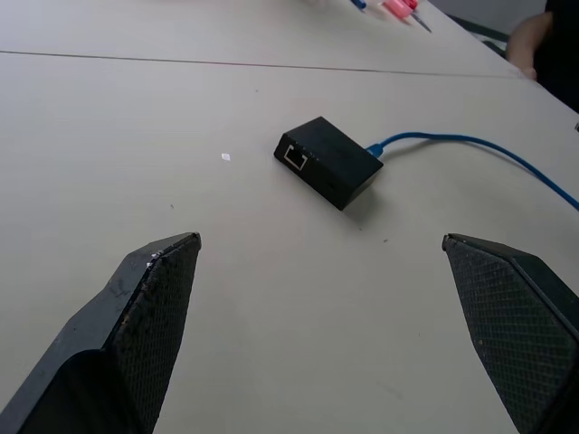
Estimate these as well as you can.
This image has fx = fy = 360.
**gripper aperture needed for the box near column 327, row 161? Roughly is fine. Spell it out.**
Fifty-seven millimetres.

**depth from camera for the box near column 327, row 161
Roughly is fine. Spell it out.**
Two hundred sixteen millimetres.

